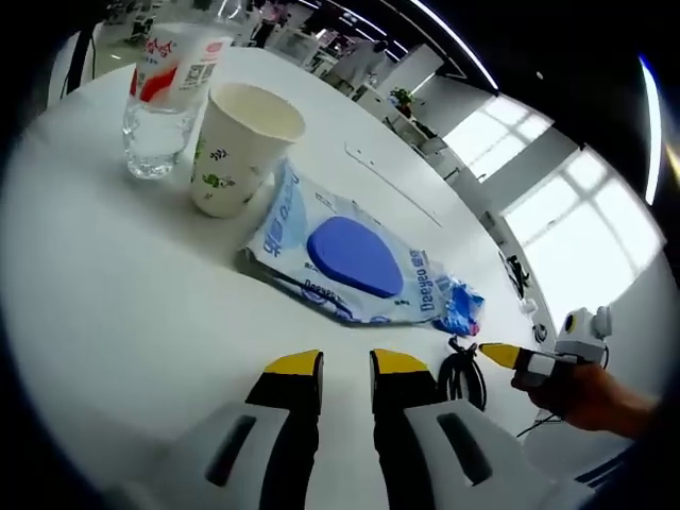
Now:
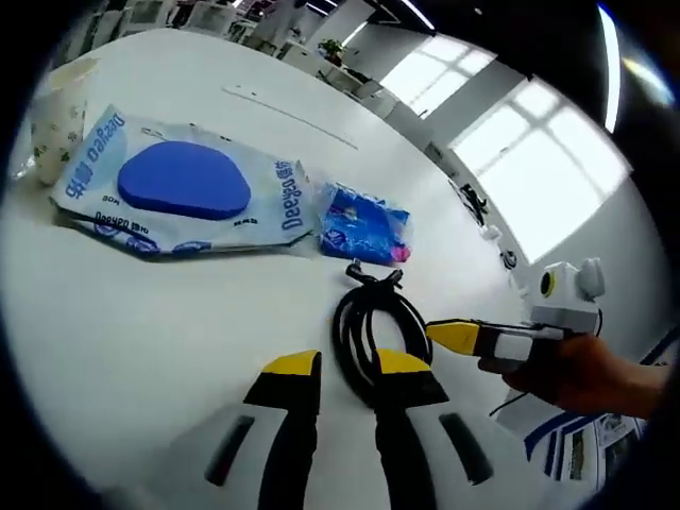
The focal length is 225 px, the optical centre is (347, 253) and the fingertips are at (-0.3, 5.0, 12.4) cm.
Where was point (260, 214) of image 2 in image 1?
[409, 296]
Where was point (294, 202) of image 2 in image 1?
[429, 290]
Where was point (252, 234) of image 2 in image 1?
[408, 313]
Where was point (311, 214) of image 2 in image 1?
[440, 302]
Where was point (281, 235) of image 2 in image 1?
[421, 315]
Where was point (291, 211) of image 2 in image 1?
[426, 297]
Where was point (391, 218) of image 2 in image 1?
[471, 301]
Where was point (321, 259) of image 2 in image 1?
[434, 331]
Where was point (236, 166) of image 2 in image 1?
[390, 252]
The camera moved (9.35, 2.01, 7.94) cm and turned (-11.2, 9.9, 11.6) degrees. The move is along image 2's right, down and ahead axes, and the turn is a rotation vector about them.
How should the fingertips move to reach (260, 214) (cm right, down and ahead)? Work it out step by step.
Match in image 1: (409, 296)
Lens distortion: too large to triangulate
Depth by eye ≈ 16.0 cm
Right of the camera ≈ -6.5 cm
Down from the camera ≈ -3.0 cm
Offset = (right, down, depth) - fingertips = (-6.5, -3.0, 16.0) - (-0.3, 5.0, 12.4) = (-6.2, -8.0, 3.6) cm
Between the fingers? no
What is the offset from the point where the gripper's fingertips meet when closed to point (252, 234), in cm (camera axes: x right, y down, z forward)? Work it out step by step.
Match in image 1: (408, 313)
Lens distortion: too large to triangulate
Depth by eye ≈ 14.7 cm
Right of the camera ≈ -6.6 cm
Down from the camera ≈ -1.3 cm
Offset = (right, down, depth) - fingertips = (-6.6, -1.3, 14.7) - (-0.3, 5.0, 12.4) = (-6.3, -6.3, 2.3) cm
Between the fingers? no
